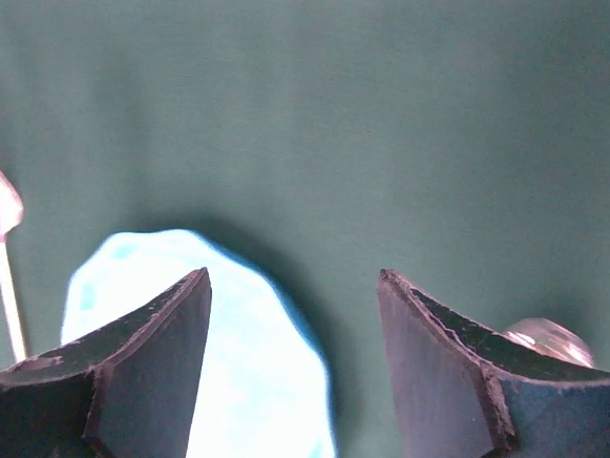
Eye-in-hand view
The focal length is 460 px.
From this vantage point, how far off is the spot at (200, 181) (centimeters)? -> The range from the camera to the spot at (200, 181) is 26 cm.
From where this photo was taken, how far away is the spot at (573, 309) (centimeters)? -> Looking through the camera, the spot at (573, 309) is about 19 cm away.
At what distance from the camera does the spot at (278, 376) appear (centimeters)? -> The camera sees the spot at (278, 376) at a depth of 26 cm.
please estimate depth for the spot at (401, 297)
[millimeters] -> The spot at (401, 297) appears at a camera distance of 116 mm.
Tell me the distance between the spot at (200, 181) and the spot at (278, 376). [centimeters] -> The Euclidean distance from the spot at (200, 181) to the spot at (278, 376) measures 12 cm.
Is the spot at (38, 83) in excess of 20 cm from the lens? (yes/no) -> yes
